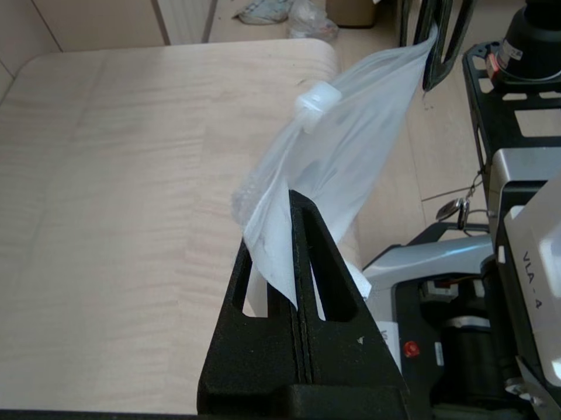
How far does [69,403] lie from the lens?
0.229 metres

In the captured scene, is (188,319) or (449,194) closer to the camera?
(188,319)

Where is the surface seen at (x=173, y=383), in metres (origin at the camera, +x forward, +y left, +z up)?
(0.234, 0.068, -0.111)

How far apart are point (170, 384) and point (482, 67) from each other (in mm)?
631

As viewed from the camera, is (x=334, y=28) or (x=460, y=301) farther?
(x=334, y=28)

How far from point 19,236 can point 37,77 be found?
207 mm

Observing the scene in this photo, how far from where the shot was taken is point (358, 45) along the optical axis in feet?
5.059

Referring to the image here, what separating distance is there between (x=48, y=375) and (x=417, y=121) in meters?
1.361

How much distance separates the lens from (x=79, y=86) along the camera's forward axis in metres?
0.388

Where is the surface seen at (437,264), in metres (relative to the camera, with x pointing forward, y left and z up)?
(0.809, -0.325, -0.113)

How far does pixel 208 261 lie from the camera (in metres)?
0.279

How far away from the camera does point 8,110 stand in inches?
14.70

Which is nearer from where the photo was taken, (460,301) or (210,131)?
(210,131)

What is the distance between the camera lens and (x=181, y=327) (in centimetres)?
25.4

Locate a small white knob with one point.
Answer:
[318, 104]

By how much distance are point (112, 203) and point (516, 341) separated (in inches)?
18.39

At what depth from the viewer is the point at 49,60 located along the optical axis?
0.414 meters

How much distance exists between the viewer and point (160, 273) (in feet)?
0.903
